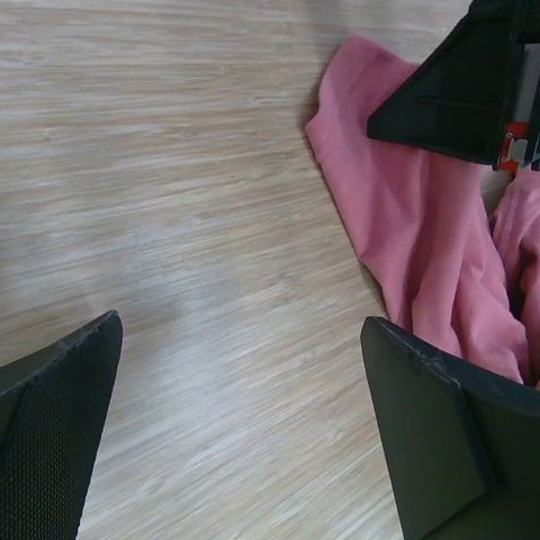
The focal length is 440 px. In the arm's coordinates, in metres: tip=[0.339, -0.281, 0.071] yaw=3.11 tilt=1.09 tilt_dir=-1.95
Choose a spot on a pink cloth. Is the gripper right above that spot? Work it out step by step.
Pink cloth: pixel (448, 272)
Spot straight below the gripper: (176, 324)
Error right in the image ~ 0.156 m
Error up in the image ~ 0.030 m
Image right, in the arm's axes = (cos(yaw), sin(yaw)) = (cos(3.11), sin(3.11)) = (-1.000, 0.032)
Image up, in the arm's axes = (-sin(yaw), cos(yaw)) = (-0.032, -1.000)
Move = error right * image right + error up * image up = 0.156 * (-1.000, 0.032) + 0.030 * (-0.032, -1.000) = (-0.157, -0.025) m
New position = tip + move = (0.339, -0.281) + (-0.157, -0.025) = (0.182, -0.306) m
Distance to move = sqrt((-0.157)**2 + (-0.025)**2) = 0.159 m
Lined up (within 0.02 m)? 0.159 >= 0.02, so no
